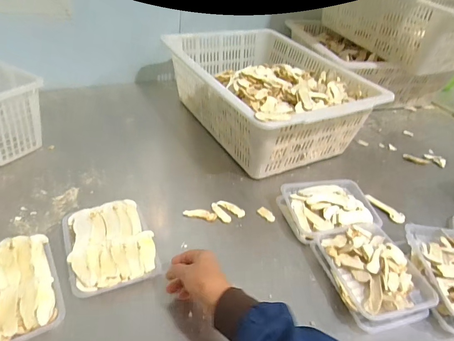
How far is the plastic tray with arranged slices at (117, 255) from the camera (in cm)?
58.3
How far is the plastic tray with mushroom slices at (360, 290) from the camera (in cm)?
58.5
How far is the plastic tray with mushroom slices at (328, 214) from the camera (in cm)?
70.3
